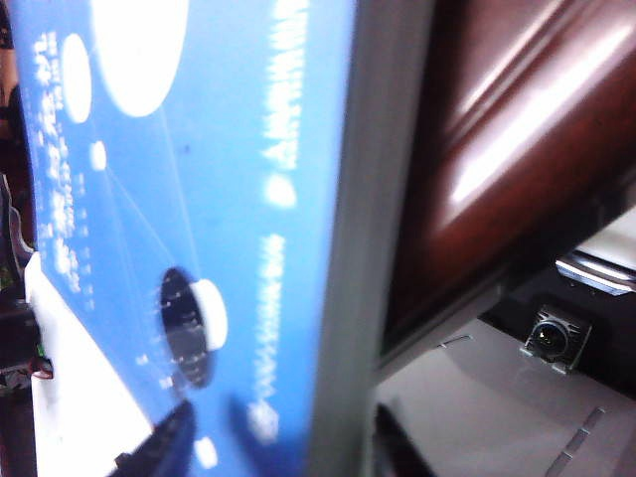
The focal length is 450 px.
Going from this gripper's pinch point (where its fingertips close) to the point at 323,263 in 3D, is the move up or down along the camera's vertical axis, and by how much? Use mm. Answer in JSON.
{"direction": "up", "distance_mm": 32}

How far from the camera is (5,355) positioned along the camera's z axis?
430 mm

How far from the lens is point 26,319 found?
1.491 feet

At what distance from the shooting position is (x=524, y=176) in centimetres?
6.9

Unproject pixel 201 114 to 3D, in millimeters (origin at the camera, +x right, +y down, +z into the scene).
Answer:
(-28, -28, 104)

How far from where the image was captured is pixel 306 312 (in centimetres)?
8.4

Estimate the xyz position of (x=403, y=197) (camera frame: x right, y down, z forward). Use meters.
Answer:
(0.015, -0.007, 0.084)

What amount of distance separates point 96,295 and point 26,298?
35.8 cm

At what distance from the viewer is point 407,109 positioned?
0.077 meters

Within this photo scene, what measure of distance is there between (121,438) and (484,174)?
0.311 m

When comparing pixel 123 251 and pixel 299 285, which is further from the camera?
pixel 123 251

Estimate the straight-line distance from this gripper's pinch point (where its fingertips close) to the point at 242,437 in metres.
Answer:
0.018

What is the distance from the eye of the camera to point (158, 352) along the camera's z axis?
0.143 metres

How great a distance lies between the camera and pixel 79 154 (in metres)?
0.178

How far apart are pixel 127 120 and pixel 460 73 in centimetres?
10.3

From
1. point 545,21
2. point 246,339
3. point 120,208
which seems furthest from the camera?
point 120,208

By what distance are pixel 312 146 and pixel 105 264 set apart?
130 millimetres

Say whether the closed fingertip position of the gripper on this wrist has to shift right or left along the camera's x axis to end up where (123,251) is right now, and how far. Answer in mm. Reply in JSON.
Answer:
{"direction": "left", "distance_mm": 60}

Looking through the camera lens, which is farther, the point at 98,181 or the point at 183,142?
the point at 98,181

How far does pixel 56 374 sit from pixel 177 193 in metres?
0.403

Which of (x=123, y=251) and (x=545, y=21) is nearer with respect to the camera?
(x=545, y=21)

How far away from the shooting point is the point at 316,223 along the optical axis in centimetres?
7.9

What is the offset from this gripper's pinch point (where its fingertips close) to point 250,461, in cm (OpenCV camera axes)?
(-0.8, 1.5, 0.9)

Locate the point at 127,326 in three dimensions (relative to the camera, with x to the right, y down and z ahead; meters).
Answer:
(-0.071, 0.032, 0.164)

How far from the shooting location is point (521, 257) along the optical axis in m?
0.078

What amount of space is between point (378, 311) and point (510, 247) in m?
0.027

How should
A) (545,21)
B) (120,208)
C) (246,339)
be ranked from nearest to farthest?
(545,21) < (246,339) < (120,208)
